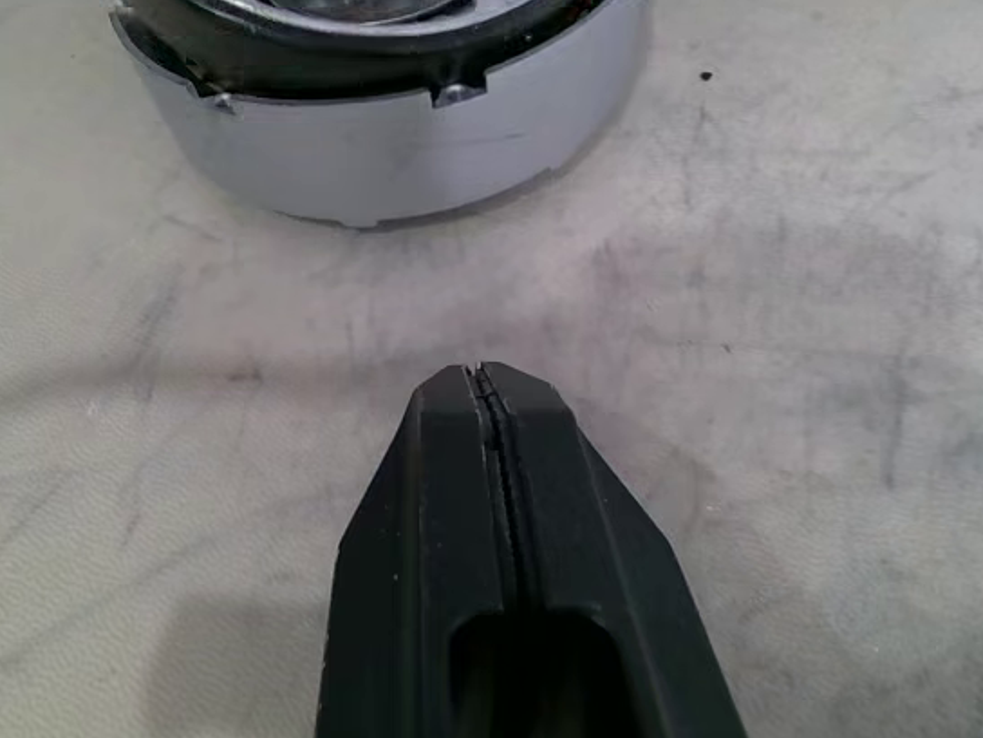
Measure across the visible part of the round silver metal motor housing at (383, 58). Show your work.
Physical size ≈ 8.0 cm
Edge pixels: (136, 58), (638, 58)
Size in the image = 638 − 136 = 502 px
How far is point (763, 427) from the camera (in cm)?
9.4
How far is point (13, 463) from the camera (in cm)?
10.6
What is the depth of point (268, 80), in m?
0.10
